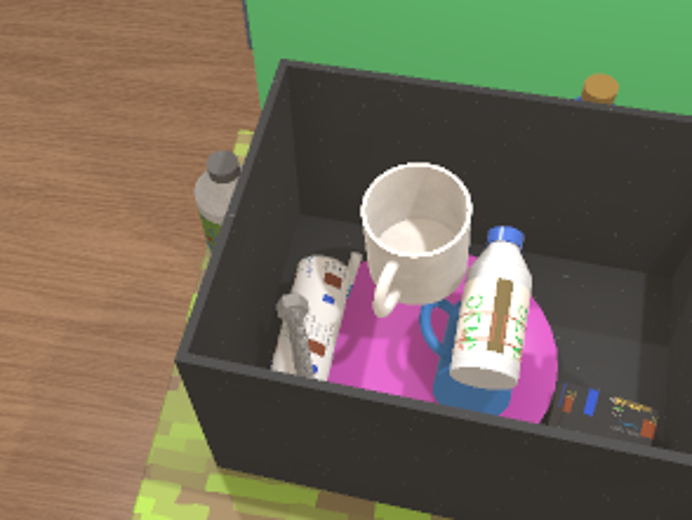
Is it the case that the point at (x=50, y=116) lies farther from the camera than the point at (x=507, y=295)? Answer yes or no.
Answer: Yes.
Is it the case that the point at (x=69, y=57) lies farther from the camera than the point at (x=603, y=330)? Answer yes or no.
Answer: Yes.
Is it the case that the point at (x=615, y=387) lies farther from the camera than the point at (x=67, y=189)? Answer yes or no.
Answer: No.
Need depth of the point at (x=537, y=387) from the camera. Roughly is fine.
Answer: It's 83 centimeters away.
